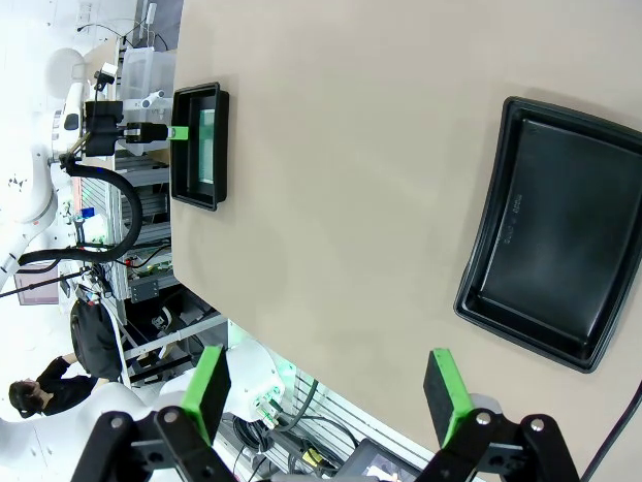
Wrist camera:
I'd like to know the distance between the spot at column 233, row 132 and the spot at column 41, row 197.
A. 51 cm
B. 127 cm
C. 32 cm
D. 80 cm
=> C.
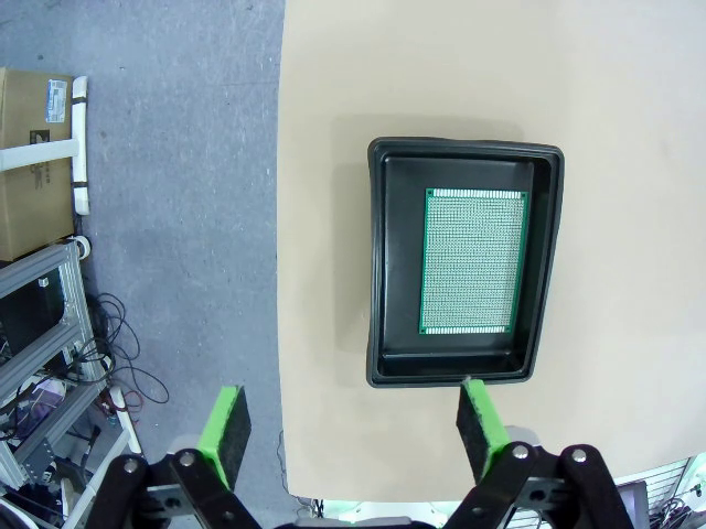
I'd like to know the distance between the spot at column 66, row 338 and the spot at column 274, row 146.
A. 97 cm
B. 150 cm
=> A.
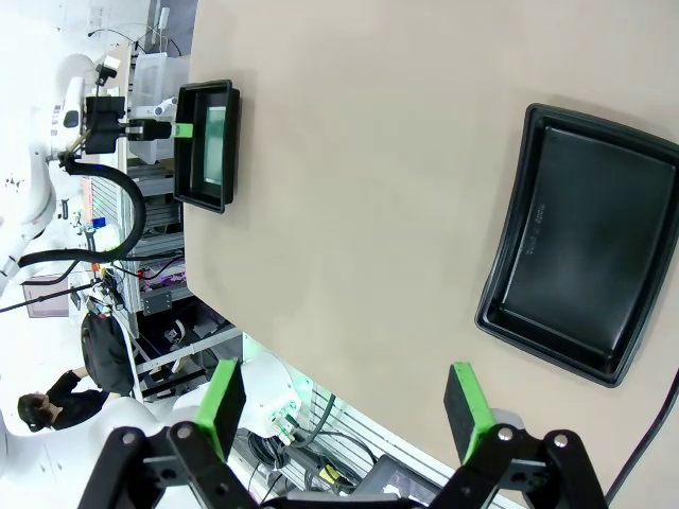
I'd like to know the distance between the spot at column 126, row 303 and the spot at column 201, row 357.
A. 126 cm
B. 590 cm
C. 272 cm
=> A.
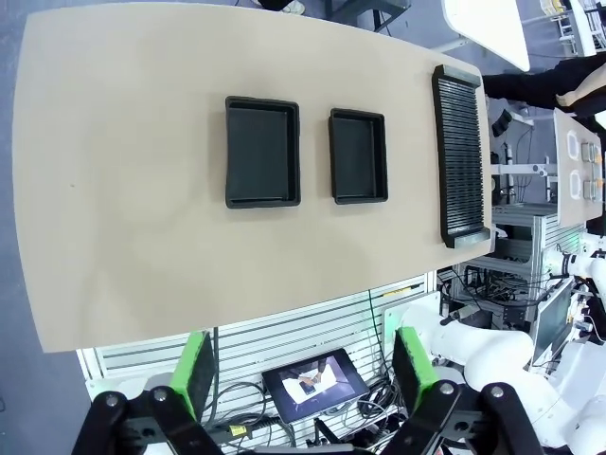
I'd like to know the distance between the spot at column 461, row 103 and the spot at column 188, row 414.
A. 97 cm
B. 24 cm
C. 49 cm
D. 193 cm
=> A.
